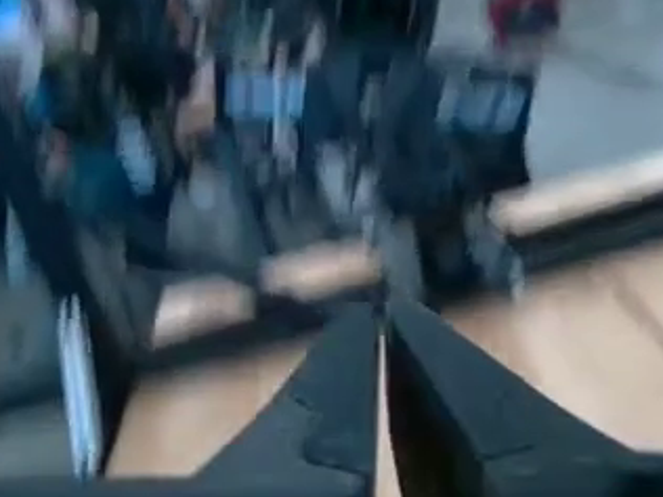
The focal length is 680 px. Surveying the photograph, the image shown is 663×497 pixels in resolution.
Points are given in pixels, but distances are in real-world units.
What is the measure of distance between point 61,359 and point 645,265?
591mm

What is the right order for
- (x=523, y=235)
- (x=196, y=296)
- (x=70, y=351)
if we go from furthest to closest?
(x=196, y=296) → (x=523, y=235) → (x=70, y=351)

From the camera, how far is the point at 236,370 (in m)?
0.676

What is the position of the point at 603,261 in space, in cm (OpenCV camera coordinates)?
(26.5, 1.2, 67.4)

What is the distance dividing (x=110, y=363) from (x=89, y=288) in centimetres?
8.0

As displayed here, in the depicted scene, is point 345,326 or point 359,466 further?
point 345,326

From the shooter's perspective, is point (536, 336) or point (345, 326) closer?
point (345, 326)

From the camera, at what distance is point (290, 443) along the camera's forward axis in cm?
6.4

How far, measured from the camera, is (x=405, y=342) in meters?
0.092

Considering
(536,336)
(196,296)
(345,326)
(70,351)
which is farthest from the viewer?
(196,296)

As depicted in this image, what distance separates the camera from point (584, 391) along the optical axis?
0.523 metres

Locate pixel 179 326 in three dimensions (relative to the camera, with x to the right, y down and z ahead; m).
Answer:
(-0.170, 0.086, 0.753)

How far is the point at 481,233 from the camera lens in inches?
28.08

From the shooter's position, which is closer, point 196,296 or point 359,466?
point 359,466

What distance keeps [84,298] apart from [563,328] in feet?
1.474

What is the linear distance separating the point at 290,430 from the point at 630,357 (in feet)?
1.758

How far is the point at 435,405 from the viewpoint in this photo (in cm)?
7.5

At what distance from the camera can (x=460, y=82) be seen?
15.62 inches

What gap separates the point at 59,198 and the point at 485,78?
0.428m

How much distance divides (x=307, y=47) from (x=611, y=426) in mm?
333

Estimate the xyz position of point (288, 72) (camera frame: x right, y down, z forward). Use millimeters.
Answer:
(-26, -105, 400)

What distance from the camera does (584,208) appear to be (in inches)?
29.34

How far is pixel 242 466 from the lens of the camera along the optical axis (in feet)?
0.199
